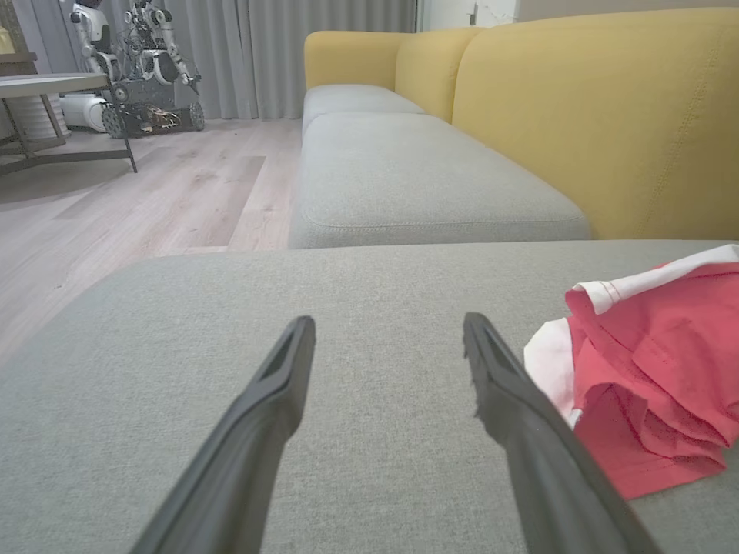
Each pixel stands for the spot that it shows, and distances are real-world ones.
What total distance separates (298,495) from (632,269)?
416mm

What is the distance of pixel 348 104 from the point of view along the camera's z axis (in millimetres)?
1797

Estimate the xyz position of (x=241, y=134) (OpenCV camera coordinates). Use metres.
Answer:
(-0.960, -1.075, 2.902)

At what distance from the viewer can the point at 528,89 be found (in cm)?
97.9

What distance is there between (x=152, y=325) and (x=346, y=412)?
0.210 m

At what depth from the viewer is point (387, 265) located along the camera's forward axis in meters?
0.430

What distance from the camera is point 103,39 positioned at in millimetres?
2884

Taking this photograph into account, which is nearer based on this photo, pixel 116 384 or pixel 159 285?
pixel 116 384

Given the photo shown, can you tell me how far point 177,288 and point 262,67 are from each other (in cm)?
357.9

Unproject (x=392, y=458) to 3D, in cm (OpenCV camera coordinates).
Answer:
(1.4, 11.0, 22.1)

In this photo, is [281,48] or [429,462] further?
[281,48]

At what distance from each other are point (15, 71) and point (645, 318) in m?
3.310

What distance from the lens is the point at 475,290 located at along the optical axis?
1.222ft

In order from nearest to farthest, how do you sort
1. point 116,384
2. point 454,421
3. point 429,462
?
point 429,462
point 454,421
point 116,384

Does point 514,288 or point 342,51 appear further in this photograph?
point 342,51

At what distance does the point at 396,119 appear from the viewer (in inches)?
51.71

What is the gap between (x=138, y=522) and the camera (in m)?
0.195

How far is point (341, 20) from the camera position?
3.263 m

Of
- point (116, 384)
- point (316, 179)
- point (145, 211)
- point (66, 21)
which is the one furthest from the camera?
point (66, 21)

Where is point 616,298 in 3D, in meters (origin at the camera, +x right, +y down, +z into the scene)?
(0.167, 0.014, 0.244)

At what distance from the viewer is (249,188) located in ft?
6.011

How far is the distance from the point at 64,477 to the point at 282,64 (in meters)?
3.779

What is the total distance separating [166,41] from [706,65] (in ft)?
11.040
